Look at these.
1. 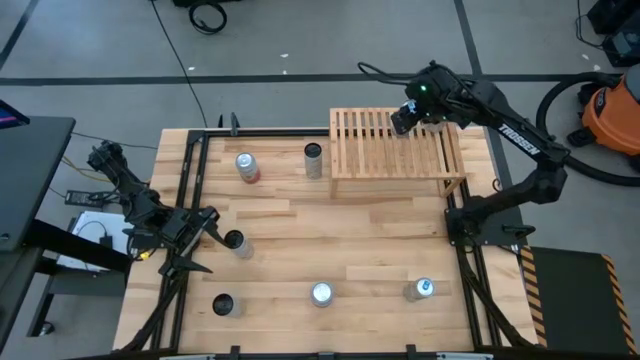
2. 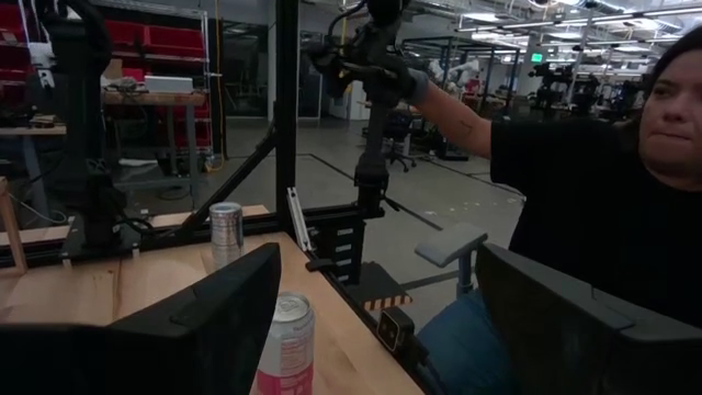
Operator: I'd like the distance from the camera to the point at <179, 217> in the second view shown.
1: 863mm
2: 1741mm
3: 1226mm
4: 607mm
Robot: 1
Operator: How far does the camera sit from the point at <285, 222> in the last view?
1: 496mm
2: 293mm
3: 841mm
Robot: 3
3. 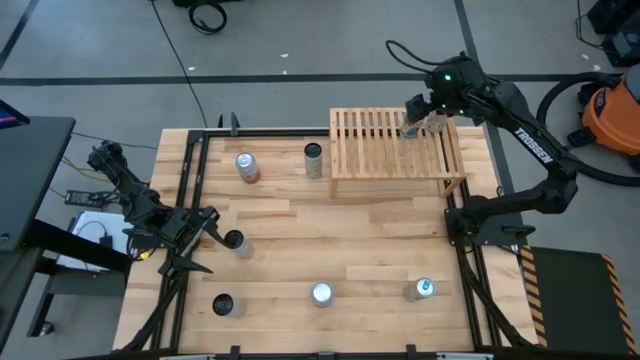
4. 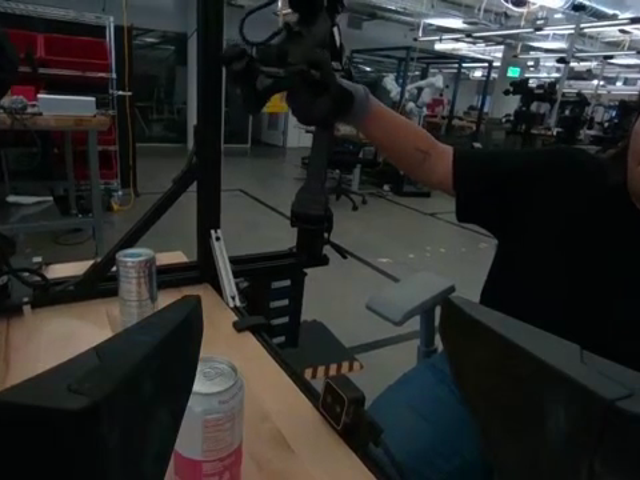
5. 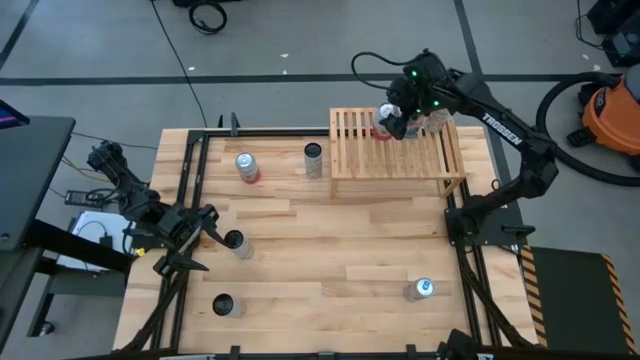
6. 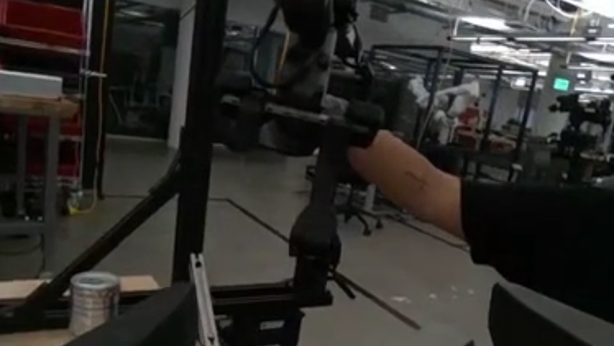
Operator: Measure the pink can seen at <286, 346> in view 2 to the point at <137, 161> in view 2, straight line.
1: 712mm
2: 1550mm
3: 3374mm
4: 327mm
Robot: 3
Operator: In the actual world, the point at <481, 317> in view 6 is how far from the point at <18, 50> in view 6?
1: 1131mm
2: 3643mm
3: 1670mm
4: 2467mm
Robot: 2
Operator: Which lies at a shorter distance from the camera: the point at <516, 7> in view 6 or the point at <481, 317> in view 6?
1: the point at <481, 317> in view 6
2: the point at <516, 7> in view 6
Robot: 1
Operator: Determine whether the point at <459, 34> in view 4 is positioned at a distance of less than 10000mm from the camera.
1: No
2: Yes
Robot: 2
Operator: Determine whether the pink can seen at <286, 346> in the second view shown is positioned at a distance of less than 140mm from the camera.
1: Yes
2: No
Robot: 2
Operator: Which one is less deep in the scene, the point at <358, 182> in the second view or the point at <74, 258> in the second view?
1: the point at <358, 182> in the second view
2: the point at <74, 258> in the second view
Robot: 2
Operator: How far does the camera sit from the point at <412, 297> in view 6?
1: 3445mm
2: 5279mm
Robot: 1
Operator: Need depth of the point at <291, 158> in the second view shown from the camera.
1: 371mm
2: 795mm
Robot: 2
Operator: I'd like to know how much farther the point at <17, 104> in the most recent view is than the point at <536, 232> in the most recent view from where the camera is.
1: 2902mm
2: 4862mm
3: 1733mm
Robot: 3
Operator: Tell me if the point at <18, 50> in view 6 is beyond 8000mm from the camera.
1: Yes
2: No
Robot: 2
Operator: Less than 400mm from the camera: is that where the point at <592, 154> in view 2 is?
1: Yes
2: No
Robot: 2
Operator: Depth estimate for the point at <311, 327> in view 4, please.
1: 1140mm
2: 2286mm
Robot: 2
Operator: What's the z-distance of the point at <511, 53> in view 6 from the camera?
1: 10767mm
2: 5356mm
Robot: 2
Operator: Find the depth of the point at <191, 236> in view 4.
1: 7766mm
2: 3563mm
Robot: 2
